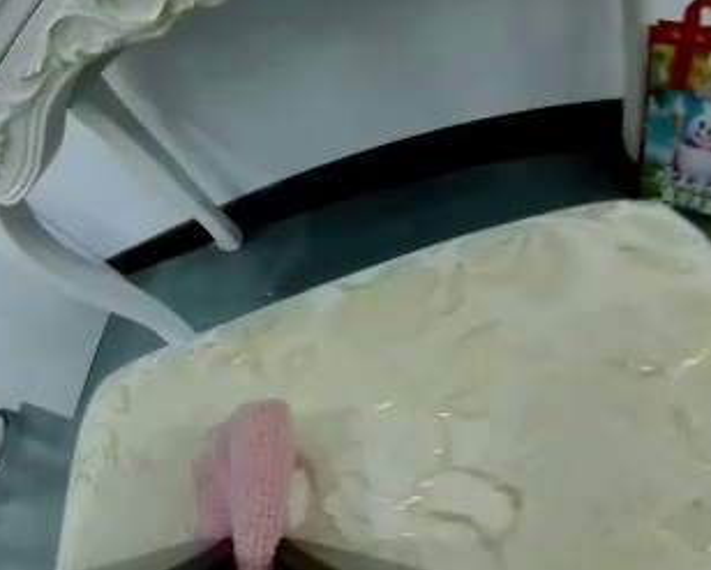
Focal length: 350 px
Question: Report the depth value at the spot at (252, 478). In centimetres, please.
Answer: About 9 cm

Question: Quick one: depth of the surface at (248, 421), in centimetres?
Answer: About 10 cm

Question: Less than 6 cm between the lens and the seat at (569, 398)? Yes or no?
Answer: No

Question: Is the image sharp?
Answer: No, it's rather soft and blurry.

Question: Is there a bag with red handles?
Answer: Yes, at the upper right.

Question: Which is closer to the camera if you compare the surface at (229, 162) and the surface at (100, 548)?
Answer: The surface at (100, 548)

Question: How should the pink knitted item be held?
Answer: Grip it gently and lift it straight up so the knit doesn't snag or stretch.

